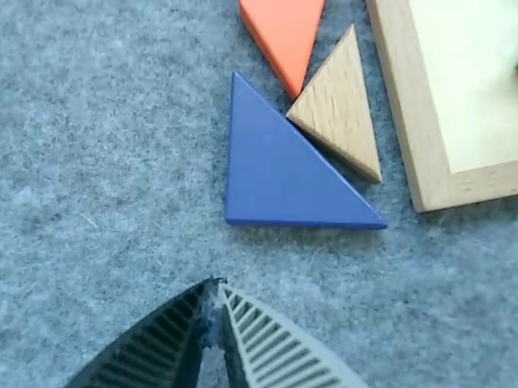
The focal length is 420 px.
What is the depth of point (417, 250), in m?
0.125
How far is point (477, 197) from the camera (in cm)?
11.7
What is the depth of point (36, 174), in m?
0.137
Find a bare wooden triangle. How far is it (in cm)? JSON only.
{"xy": [338, 107], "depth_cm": 12.0}
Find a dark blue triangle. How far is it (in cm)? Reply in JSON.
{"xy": [282, 172], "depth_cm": 12.0}
